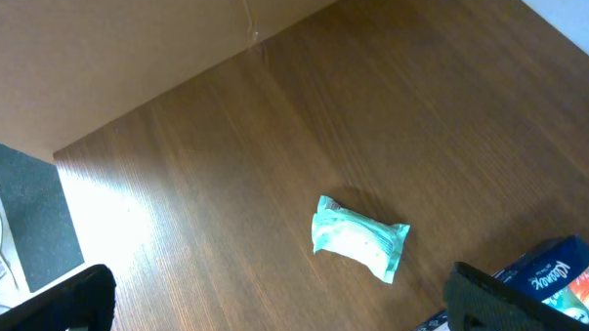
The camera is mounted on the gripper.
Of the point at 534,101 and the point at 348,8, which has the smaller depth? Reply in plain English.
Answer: The point at 534,101, I think.
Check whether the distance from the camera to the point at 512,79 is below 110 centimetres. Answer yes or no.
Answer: Yes.
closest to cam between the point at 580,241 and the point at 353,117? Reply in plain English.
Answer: It looks like the point at 580,241 is nearer.
